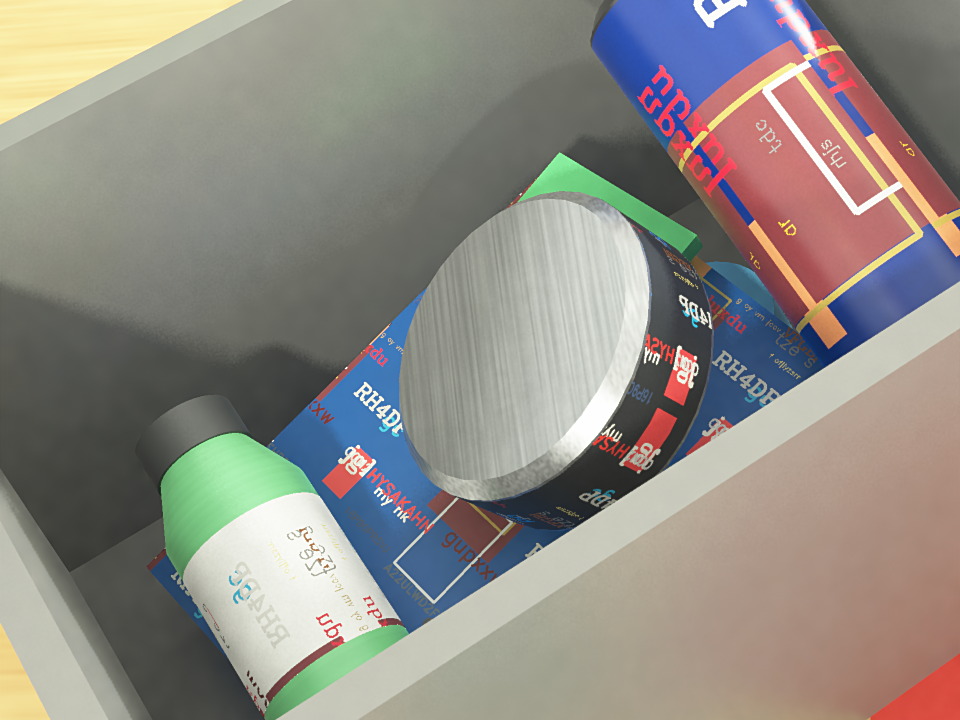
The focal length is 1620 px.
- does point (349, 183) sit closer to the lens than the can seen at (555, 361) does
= no
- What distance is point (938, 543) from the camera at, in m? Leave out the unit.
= 0.408
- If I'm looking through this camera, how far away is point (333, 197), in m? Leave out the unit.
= 0.488
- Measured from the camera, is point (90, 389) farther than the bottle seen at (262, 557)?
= yes
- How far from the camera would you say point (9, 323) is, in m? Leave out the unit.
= 0.449
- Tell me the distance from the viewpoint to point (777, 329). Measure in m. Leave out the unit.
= 0.455
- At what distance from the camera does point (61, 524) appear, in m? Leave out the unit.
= 0.514
